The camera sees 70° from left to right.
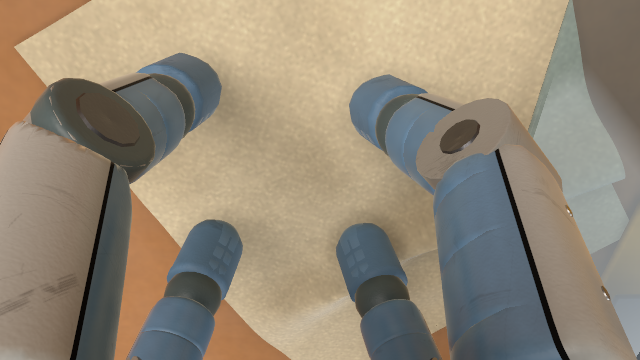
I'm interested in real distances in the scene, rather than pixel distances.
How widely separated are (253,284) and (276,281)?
0.037 feet

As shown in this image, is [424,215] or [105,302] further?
[424,215]

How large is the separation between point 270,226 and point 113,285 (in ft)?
0.454

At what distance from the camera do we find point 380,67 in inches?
6.58

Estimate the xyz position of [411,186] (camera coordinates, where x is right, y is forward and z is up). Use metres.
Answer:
(0.039, 0.194, -0.003)

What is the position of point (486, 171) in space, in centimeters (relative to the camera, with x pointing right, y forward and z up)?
(2.8, 7.7, 0.1)

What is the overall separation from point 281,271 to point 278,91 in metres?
0.088

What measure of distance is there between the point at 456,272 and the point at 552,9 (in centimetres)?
13.1

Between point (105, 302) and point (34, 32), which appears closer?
point (105, 302)

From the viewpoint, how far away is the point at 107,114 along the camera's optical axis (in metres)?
0.085

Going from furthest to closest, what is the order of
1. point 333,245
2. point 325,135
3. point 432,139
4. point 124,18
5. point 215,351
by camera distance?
point 215,351
point 333,245
point 325,135
point 124,18
point 432,139

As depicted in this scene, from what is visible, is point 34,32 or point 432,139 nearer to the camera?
point 432,139

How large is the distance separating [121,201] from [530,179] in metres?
0.065

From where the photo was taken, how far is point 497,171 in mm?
76

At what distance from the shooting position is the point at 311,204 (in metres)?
0.197

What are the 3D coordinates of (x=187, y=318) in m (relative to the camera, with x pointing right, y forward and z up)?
(-0.040, 0.141, -0.042)

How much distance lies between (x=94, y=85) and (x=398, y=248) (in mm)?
140

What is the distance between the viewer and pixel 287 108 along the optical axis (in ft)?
0.570

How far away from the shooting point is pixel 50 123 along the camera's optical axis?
2.96 inches

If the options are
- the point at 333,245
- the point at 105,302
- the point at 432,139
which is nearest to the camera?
the point at 105,302

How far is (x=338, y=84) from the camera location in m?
0.170

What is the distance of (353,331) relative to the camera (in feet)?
0.791

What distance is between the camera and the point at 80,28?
0.507 feet
